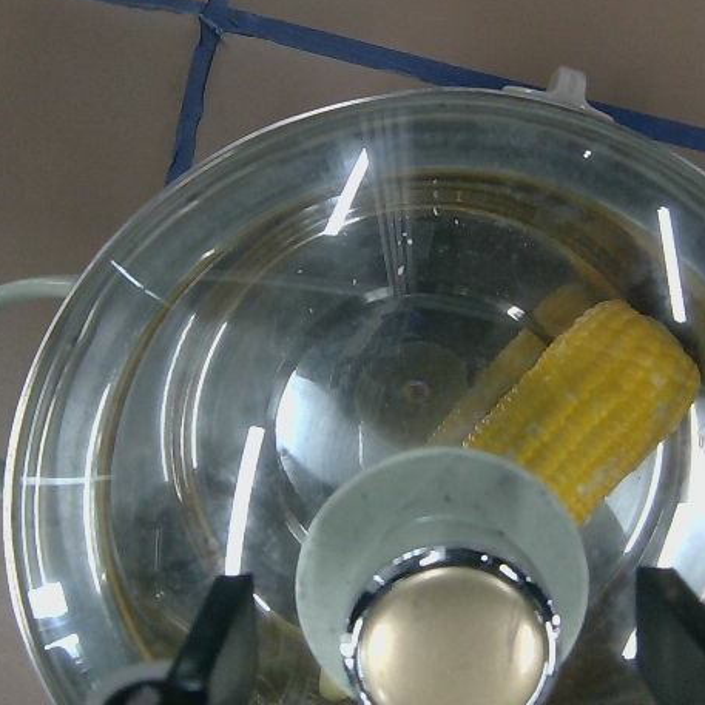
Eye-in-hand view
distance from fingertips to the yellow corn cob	10.4 cm
